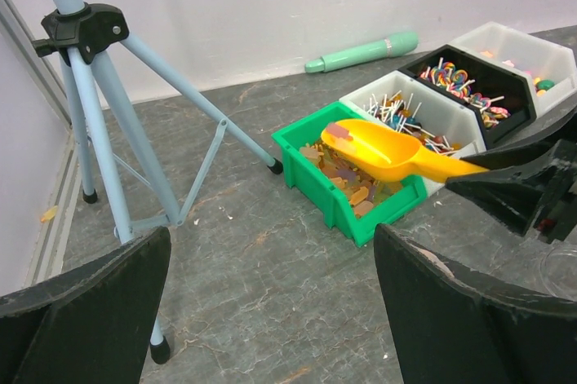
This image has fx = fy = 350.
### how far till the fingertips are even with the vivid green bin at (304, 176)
9.0 inches.

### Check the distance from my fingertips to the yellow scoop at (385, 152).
11.1 inches.

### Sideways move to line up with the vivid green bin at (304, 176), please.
Right: 1.7 inches.

